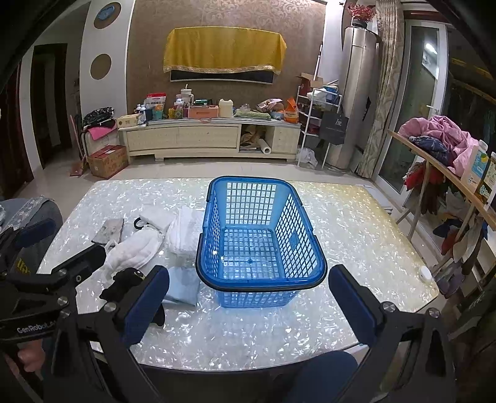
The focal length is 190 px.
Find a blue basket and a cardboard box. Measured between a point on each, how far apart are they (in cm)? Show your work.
Blue basket: pixel (259, 252), depth ~ 42.4 cm
Cardboard box: pixel (109, 160), depth ~ 131.7 cm
Gap across the image ~ 139.2 cm
Depth gap = 131.7 - 42.4 = 89.3 cm
Total distance = sqrt(gap across the image**2 + depth gap**2) = sqrt(139.2**2 + 89.3**2) = 165.4 cm
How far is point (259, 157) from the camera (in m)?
1.832
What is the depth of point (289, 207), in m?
0.406
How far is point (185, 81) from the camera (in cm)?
150.0
